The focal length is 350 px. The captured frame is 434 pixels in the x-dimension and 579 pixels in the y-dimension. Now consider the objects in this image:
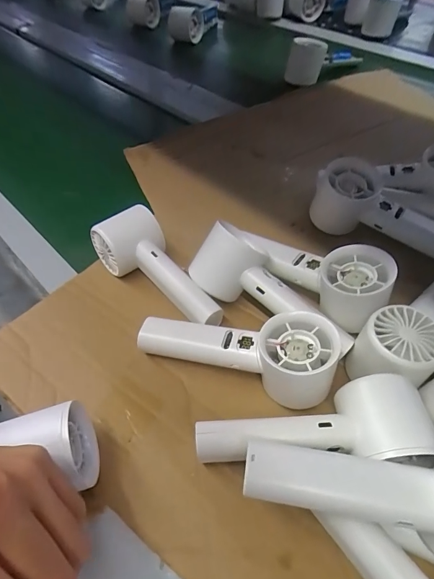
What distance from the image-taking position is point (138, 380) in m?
0.291

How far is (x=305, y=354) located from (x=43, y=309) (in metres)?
0.250

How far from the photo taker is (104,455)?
249mm

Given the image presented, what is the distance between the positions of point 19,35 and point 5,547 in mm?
1156

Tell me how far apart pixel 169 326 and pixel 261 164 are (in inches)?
11.27

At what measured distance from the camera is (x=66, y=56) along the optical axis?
81.2 cm

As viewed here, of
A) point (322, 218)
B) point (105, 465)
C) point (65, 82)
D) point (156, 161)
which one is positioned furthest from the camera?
point (65, 82)

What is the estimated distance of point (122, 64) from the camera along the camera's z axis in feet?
2.488

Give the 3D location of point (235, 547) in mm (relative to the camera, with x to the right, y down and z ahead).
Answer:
(12, 165, 214)

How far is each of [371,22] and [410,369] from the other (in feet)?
2.575

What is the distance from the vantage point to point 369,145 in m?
0.529

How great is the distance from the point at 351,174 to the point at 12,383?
0.377 metres

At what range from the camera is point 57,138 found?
0.865m

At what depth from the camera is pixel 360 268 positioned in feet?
1.027

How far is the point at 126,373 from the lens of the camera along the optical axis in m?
0.295

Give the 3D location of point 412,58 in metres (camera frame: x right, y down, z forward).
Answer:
(0.366, -0.432, 0.724)

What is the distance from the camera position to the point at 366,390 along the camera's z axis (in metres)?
0.243

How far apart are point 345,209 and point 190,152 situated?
0.823ft

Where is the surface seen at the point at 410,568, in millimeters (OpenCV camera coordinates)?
(102, 148, 182)

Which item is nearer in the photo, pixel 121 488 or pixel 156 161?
pixel 121 488

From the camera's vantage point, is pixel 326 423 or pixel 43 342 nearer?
pixel 326 423

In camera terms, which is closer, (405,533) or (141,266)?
(405,533)

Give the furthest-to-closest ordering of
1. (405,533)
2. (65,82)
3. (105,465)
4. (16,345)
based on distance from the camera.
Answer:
(65,82) → (16,345) → (105,465) → (405,533)
